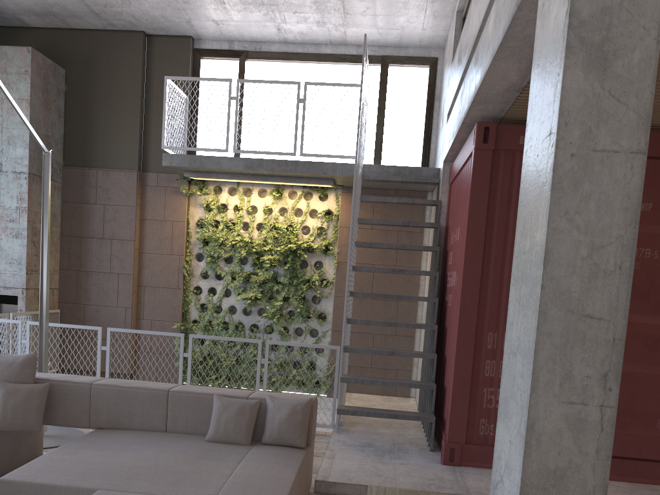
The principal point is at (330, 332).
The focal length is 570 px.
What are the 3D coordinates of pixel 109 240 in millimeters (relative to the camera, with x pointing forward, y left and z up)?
(8434, 3285, 1381)

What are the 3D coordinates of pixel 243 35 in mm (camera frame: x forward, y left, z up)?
(8094, 1242, 4252)

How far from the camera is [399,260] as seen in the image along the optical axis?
815cm

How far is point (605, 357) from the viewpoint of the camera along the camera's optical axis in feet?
7.13

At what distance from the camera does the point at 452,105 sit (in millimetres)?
6453

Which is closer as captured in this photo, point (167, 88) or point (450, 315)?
point (450, 315)

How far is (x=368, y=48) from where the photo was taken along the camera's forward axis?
26.6 ft

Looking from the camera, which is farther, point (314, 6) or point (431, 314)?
point (314, 6)

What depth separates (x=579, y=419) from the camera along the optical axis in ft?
7.22

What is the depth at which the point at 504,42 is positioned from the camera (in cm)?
350

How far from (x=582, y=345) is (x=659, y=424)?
140 inches

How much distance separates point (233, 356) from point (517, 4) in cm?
644

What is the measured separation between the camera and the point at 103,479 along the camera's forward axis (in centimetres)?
335

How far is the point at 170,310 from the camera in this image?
8.57 metres

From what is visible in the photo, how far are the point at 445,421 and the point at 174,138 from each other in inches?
212

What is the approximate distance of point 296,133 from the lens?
7.32 m

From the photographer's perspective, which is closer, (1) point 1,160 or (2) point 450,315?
(2) point 450,315

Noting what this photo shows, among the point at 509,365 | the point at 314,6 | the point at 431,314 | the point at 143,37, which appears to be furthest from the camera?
the point at 143,37

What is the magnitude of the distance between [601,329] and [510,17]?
2095 mm

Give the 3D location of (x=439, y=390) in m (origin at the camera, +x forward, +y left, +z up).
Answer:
(6.37, -1.23, -0.65)

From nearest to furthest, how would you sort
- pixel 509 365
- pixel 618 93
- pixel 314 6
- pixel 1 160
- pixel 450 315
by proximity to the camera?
1. pixel 618 93
2. pixel 509 365
3. pixel 450 315
4. pixel 314 6
5. pixel 1 160

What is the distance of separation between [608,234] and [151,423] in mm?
3469

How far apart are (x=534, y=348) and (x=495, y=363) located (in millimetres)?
3051
